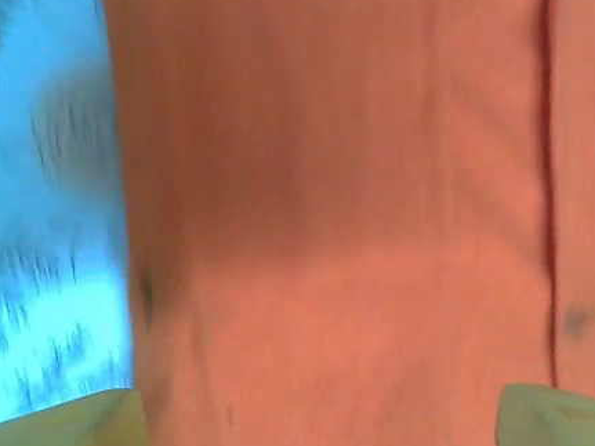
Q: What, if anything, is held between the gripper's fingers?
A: Nothing appears to be held between the gripper's fingers, which are spread apart.
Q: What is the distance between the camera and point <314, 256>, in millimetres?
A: roughly 171 millimeters
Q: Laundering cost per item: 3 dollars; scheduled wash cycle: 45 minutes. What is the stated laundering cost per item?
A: The stated laundering cost is 3 dollars per item.
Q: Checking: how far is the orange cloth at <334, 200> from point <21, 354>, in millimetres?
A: roughly 101 millimeters
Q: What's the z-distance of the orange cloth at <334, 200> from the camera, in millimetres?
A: roughly 173 millimeters
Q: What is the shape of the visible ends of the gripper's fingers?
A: The visible ends of the gripper's fingers are rounded.
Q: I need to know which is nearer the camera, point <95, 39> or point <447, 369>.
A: point <95, 39>
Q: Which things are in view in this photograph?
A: An orange cloth, a bright blue mottled area along the left side, and two gripper fingertips are in view.
